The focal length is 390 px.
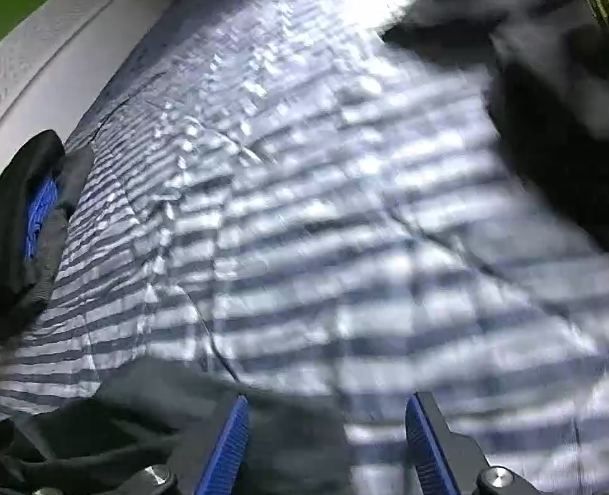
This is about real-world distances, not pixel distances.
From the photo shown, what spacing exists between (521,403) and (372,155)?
0.134 metres

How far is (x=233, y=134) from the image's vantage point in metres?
0.285

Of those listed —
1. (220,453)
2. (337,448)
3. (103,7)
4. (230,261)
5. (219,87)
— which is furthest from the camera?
(103,7)

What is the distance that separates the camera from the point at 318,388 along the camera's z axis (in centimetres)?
14.3

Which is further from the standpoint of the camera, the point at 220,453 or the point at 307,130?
the point at 307,130

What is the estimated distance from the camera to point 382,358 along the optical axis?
13.5 centimetres

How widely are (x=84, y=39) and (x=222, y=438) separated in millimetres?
1203

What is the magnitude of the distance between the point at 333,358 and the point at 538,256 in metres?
0.086

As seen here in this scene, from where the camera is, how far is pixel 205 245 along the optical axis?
0.234 meters

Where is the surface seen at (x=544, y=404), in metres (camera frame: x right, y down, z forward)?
(0.073, 0.046, 0.095)

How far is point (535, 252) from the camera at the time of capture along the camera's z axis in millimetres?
120

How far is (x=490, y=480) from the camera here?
0.066 meters

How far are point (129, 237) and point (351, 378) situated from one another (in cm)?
24.7

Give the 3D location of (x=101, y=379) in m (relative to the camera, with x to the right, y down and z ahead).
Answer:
(-0.148, 0.090, 0.243)

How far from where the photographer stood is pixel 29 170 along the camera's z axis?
0.405 meters

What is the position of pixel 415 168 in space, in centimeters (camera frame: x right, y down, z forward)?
(5.0, -3.7, 17.1)

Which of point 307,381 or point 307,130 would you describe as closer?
point 307,381

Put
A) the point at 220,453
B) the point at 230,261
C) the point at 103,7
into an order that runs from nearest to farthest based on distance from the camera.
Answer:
the point at 220,453
the point at 230,261
the point at 103,7

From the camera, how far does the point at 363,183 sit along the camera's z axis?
0.607 feet

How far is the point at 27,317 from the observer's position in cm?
39.1

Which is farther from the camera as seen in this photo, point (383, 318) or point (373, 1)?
point (373, 1)

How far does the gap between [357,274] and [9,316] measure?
0.456 m

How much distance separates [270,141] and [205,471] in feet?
0.695
